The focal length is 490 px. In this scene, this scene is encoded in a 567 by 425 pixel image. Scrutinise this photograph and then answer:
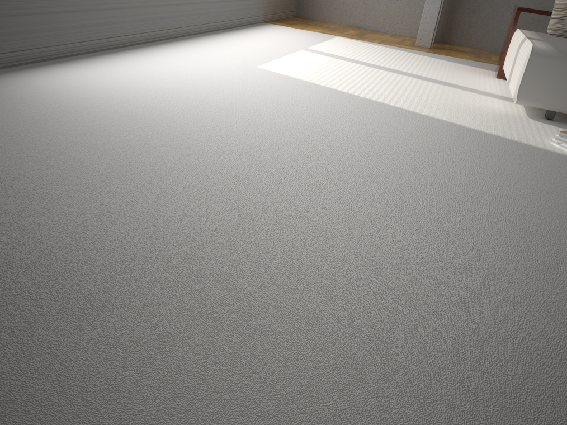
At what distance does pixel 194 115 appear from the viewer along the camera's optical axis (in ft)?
8.87

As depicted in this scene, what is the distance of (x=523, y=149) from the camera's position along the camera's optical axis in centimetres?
293

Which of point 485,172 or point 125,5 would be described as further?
point 125,5

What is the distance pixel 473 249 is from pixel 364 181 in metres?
0.59

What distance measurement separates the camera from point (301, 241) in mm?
1675

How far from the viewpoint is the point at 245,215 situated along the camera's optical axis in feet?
5.85

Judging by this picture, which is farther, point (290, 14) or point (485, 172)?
point (290, 14)

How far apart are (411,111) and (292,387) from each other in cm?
266

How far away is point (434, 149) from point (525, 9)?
3.00m

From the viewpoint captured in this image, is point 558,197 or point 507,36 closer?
point 558,197

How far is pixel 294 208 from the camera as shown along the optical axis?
1880mm

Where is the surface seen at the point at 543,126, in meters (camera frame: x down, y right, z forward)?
(-0.62, 1.87, 3.51)

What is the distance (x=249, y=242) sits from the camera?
1.63 meters

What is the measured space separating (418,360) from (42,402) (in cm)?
84

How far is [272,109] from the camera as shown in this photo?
2.99 metres

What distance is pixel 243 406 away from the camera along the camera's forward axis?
3.49 ft

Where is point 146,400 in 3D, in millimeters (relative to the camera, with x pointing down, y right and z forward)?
(382, -280, 1046)

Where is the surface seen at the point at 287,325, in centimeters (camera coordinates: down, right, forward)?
(29, 1, 130)

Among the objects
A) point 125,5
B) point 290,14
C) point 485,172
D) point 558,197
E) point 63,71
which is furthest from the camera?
point 290,14

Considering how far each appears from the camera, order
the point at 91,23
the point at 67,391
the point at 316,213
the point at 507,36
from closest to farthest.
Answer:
the point at 67,391, the point at 316,213, the point at 91,23, the point at 507,36

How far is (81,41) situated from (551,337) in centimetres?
351

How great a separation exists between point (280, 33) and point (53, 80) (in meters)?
3.55

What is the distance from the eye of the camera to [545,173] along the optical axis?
260 cm
